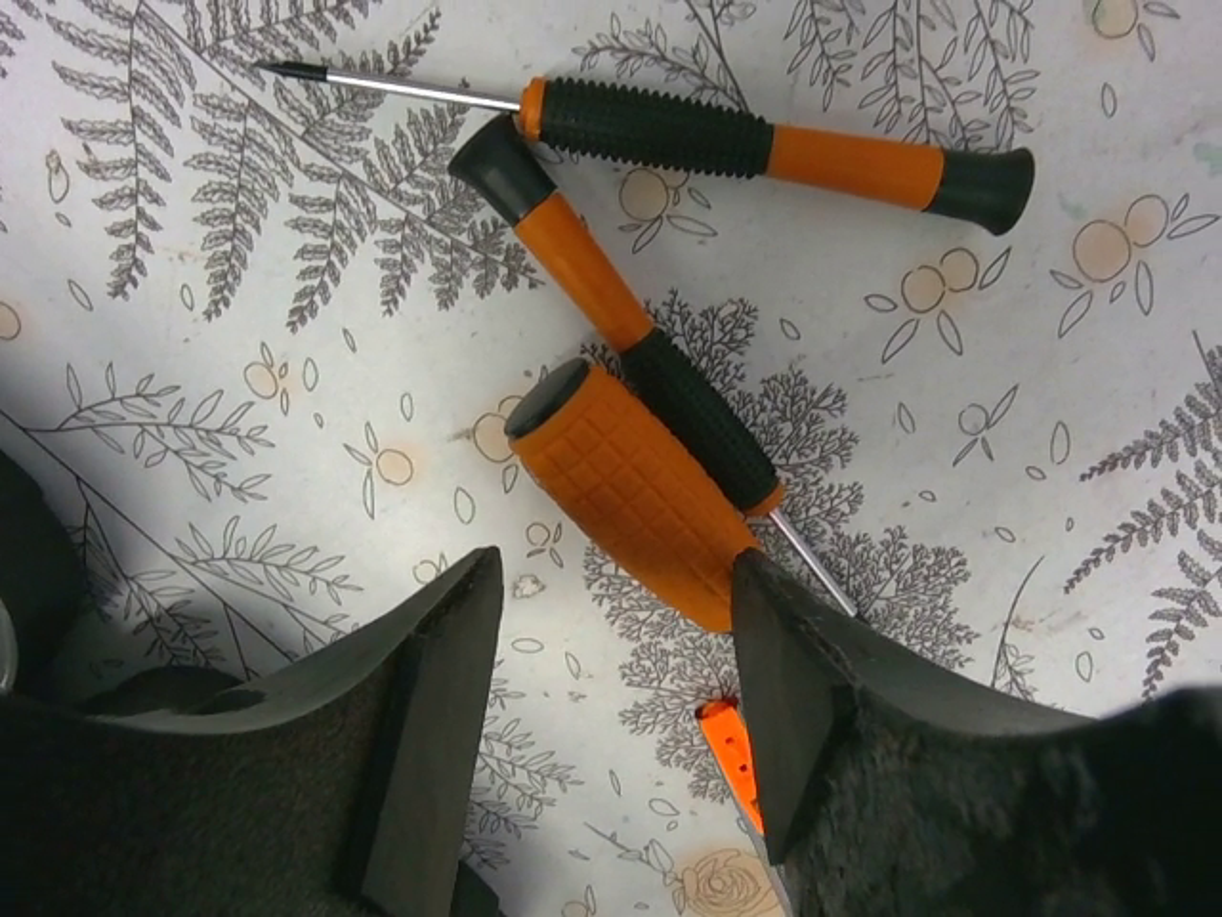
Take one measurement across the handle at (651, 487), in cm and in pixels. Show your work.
True size: about 2.5 cm
Opposite edges: (596, 543), (687, 453)
Size in the image = sqrt((687 - 596)^2 + (543 - 453)^2) = 128 px
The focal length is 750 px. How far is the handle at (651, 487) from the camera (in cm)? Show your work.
Distance from the camera = focal length * true size / size in the image = 750 * 2.5 / 128 = 14.6 cm
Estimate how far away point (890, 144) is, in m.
0.14
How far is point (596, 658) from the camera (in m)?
0.18
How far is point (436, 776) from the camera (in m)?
0.10
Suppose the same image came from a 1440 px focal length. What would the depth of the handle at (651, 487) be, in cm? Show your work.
Distance from the camera = focal length * true size / size in the image = 1440 * 2.5 / 128 = 28.1 cm
